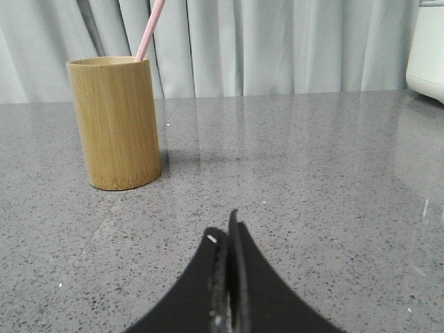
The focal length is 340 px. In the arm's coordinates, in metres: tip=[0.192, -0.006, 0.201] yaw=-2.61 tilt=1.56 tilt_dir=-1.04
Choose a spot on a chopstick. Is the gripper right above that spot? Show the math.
Chopstick: at (150, 29)
Where the gripper would land: (228, 252)
Offset right in the image ≈ -0.063 m
Offset up in the image ≈ 0.249 m
Image right, in the arm's axes = (cos(yaw), sin(yaw)) = (cos(-2.61), sin(-2.61)) = (-0.862, -0.507)
Image up, in the arm's axes = (-sin(yaw), cos(yaw)) = (0.507, -0.862)
Move = offset right · image right + offset up · image up = -0.063 · (-0.862, -0.507) + 0.249 · (0.507, -0.862) = (0.181, -0.183) m
New position = tip + move = (0.192, -0.006) + (0.181, -0.183) = (0.373, -0.189) m
Length of the move = √(0.181² + (-0.183)²) = 0.257 m
Lined up (within 0.02 m)? 0.257 ≥ 0.02, so no
